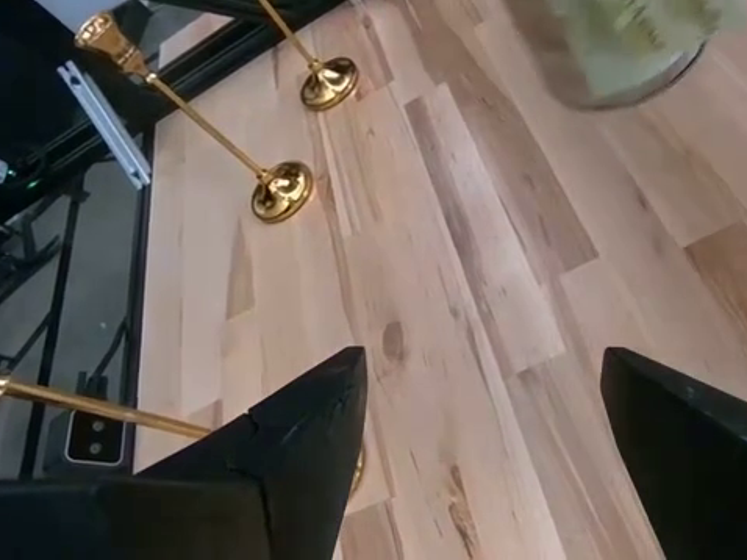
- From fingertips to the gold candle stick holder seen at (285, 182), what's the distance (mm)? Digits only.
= 413
